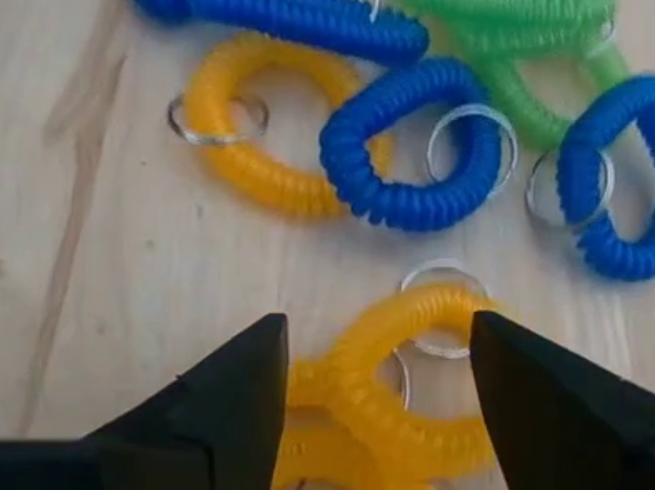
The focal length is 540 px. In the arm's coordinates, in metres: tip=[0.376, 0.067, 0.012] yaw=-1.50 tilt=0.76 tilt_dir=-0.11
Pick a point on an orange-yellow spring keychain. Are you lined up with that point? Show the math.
Orange-yellow spring keychain: at (282, 187)
Spot straight below the gripper: (367, 339)
Error right in the picture: about -0.019 m
Error up in the picture: about 0.037 m
Picture right, in the arm's axes = (cos(yaw), sin(yaw)) = (cos(-1.50), sin(-1.50)) = (0.071, -0.997)
Picture up, in the arm's axes = (-sin(yaw), cos(yaw)) = (0.997, 0.071)
Move = error right * picture right + error up * picture up = -0.019 * (0.071, -0.997) + 0.037 * (0.997, 0.071) = (0.036, 0.022) m
New position = tip + move = (0.376, 0.067) + (0.036, 0.022) = (0.412, 0.089) m
Length of the move = sqrt(0.036^2 + 0.022^2) = 0.042 m
Lined up (within 0.02 m)? 0.042 >= 0.02, so no
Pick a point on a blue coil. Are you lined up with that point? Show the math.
Blue coil: at (639, 102)
Spot straight below the gripper: (367, 339)
Error right in the picture: about 0.076 m
Error up in the picture: about 0.067 m
Picture right, in the arm's axes = (cos(yaw), sin(yaw)) = (cos(-1.50), sin(-1.50)) = (0.071, -0.997)
Picture up, in the arm's axes = (-sin(yaw), cos(yaw)) = (0.997, 0.071)
Move = error right * picture right + error up * picture up = 0.076 * (0.071, -0.997) + 0.067 * (0.997, 0.071) = (0.072, -0.071) m
New position = tip + move = (0.376, 0.067) + (0.072, -0.071) = (0.448, -0.004) m
Length of the move = sqrt(0.072^2 + (-0.071)^2) = 0.101 m
Lined up (within 0.02 m)? 0.101 >= 0.02, so no
